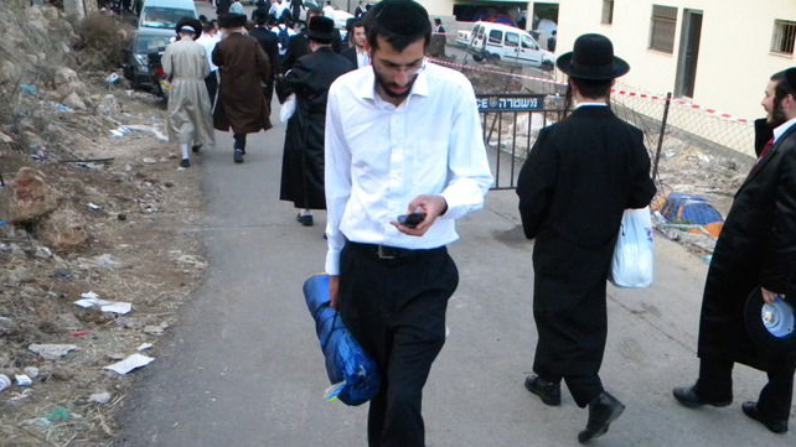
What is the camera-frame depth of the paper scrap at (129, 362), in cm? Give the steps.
Edge pixels: (104, 367), (154, 358)
Actual size parallel to the image plane ≈ 27.0 cm
Size in pixels = √((154 - 104)² + (367 - 358)²) = 51 px
Focal length ≈ 800 px
Distance from the camera = focal length · actual size / size in pixels = 800 · 27.0 / 51 = 423.5 cm
